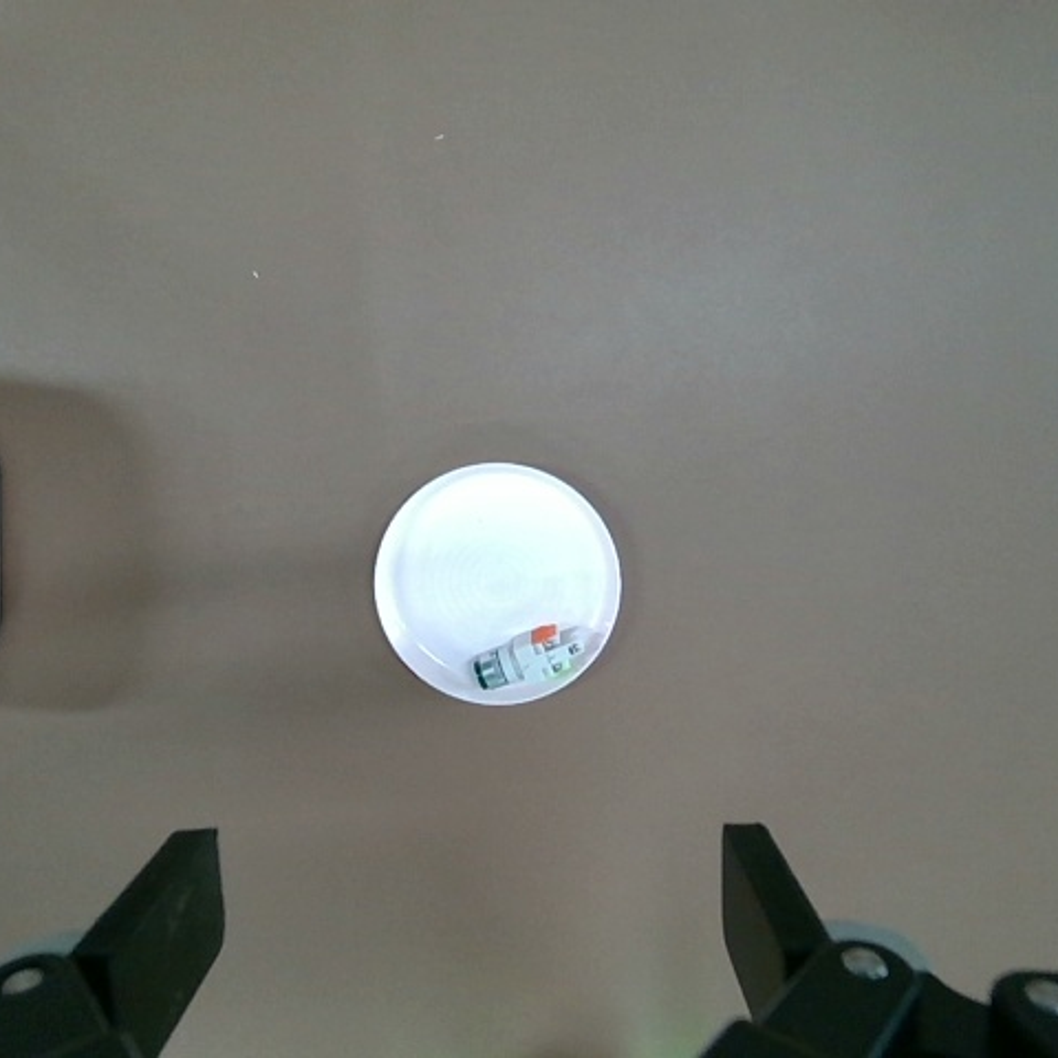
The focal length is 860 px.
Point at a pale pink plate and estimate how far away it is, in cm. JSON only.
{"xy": [479, 563], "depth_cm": 65.4}
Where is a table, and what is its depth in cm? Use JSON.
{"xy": [468, 849], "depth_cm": 68.9}
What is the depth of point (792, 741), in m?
0.671
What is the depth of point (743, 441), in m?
0.640
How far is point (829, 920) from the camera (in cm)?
69.2
